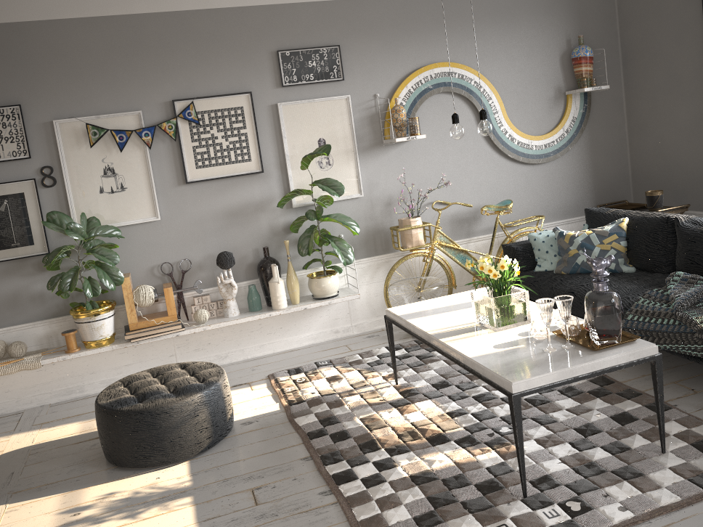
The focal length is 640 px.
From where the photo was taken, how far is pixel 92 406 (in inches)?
174

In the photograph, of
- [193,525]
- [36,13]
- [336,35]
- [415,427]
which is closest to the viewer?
[193,525]

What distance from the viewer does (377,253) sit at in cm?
521

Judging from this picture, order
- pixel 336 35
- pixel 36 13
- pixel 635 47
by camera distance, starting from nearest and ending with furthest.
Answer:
pixel 36 13 → pixel 336 35 → pixel 635 47

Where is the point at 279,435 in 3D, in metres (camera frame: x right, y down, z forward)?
(-0.39, 0.94, 3.60)

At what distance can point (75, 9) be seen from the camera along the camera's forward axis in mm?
4311

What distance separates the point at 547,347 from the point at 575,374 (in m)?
0.24

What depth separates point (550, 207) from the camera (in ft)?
18.5

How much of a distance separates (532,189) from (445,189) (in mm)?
834

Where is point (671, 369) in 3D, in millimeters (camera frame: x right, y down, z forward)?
(1836, 604, 3728)

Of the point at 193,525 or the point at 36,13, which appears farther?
the point at 36,13

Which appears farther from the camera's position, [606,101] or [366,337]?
[606,101]

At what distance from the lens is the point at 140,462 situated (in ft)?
11.1

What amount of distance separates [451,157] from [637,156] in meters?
1.79

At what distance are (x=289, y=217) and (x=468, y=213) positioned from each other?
5.04 feet

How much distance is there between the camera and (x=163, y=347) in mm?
4811

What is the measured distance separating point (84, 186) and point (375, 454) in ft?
9.12

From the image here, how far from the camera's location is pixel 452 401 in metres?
3.68

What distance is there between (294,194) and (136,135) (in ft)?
3.93

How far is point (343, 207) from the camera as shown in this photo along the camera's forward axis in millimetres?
5078

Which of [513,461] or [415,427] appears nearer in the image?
[513,461]

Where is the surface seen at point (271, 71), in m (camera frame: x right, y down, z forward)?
(-0.60, -1.45, 4.76)

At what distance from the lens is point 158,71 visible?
4525 mm
